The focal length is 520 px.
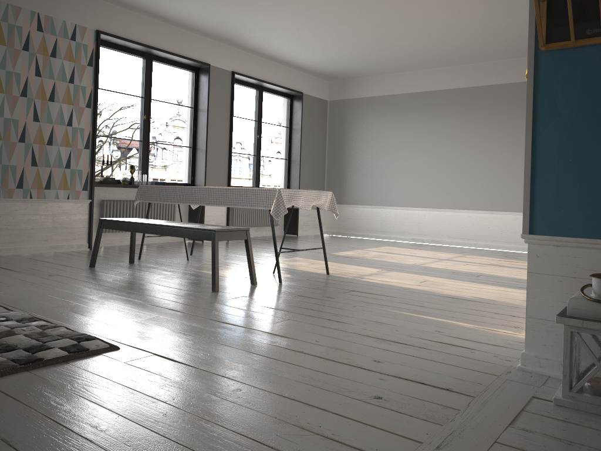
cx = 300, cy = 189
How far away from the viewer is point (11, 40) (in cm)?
544

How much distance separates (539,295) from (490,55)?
6553mm

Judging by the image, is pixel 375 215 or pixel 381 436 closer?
pixel 381 436

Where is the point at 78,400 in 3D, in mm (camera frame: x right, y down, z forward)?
(-760, 722, 1780)

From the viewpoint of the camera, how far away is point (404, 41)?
747 cm

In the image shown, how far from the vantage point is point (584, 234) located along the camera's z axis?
85.4 inches

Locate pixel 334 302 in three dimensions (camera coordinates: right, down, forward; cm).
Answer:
(23, 78, 359)

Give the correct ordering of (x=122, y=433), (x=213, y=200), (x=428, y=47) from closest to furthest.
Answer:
(x=122, y=433)
(x=213, y=200)
(x=428, y=47)

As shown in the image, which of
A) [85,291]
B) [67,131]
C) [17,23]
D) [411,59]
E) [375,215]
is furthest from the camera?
[375,215]

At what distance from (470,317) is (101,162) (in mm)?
40785

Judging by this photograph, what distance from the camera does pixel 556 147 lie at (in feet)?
7.36

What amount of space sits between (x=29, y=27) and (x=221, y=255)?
3.24 meters

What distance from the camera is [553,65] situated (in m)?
2.26

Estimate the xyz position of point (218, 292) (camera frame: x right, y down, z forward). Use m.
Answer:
(-0.61, 0.75, 3.83)

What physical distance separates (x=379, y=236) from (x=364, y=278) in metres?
4.77

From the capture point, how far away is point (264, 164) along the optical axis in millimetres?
55924

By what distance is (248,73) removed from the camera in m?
8.35

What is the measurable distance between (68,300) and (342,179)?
23.1 ft

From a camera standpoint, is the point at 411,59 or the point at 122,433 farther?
the point at 411,59

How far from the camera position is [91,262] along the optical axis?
4.80 m

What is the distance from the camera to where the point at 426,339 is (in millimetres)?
2732

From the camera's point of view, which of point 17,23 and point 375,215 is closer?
point 17,23

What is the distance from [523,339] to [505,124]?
6.05 meters
